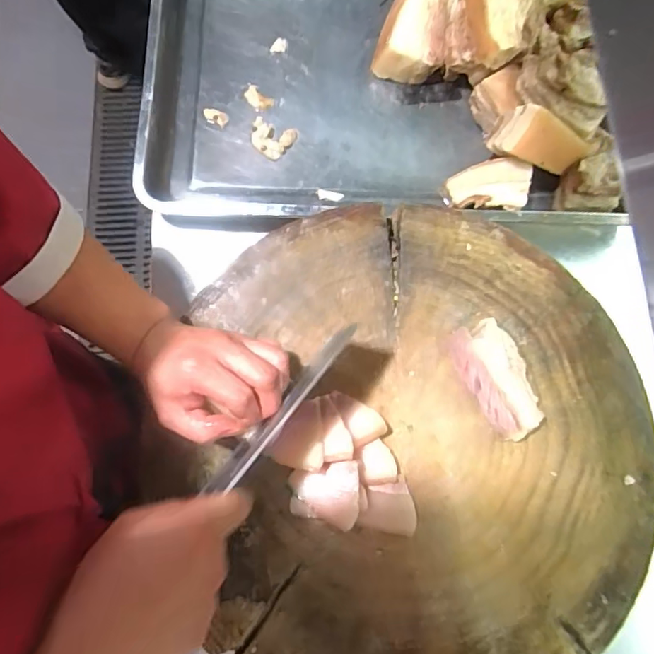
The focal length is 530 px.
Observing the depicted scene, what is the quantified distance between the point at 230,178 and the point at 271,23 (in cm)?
21.8

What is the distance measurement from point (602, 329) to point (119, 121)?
5.057 feet

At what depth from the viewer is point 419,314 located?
51.5 centimetres

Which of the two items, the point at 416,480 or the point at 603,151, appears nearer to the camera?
the point at 416,480

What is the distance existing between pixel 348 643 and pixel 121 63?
1.616m

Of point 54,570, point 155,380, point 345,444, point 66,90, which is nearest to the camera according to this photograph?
point 54,570

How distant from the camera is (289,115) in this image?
64.7 cm

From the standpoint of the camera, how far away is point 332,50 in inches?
26.04

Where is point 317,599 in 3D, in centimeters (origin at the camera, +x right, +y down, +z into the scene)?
(-0.8, 23.3, 46.3)

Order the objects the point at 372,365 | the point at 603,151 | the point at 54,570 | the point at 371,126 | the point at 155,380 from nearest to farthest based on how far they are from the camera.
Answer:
the point at 54,570, the point at 155,380, the point at 372,365, the point at 603,151, the point at 371,126

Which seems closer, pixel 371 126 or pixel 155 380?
pixel 155 380

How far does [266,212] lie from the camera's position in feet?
1.882

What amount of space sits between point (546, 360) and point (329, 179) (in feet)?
1.048

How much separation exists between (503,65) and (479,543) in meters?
0.511

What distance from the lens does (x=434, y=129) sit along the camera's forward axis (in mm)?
652

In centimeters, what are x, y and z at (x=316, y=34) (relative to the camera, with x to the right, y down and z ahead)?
(-1.3, -37.3, 66.5)

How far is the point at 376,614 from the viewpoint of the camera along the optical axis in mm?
460

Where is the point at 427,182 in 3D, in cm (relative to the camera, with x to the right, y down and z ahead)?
(12.1, -17.5, 63.3)

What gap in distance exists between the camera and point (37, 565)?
293 millimetres

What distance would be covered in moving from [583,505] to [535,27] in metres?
0.498

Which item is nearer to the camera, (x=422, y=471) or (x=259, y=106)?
(x=422, y=471)

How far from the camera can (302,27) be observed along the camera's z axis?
662 mm

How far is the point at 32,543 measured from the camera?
0.295 meters
